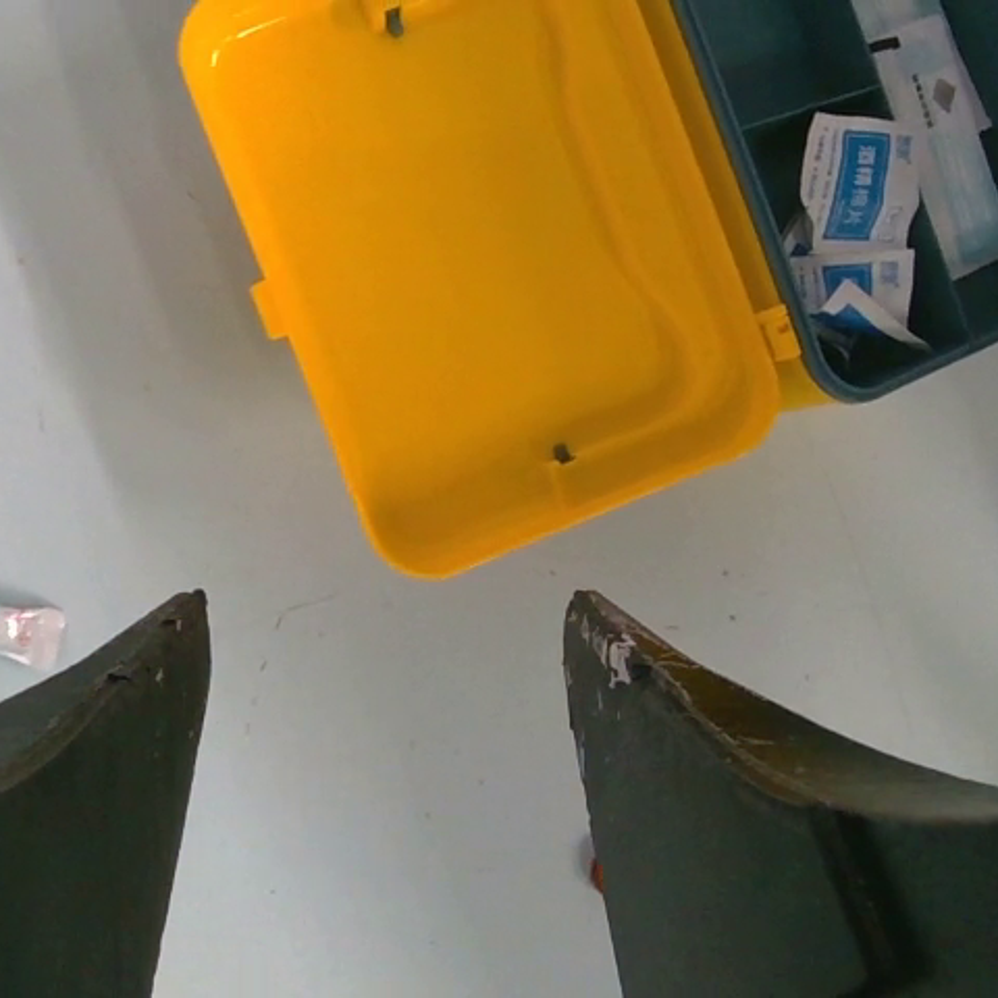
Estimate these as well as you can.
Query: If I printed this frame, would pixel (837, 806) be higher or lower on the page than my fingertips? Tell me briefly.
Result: Pixel (837, 806) is lower in the frame.
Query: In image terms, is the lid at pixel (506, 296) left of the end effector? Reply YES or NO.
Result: NO.
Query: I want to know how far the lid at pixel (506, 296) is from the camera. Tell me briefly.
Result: Close to 334 mm.
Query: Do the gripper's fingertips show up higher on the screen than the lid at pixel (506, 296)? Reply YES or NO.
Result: NO.
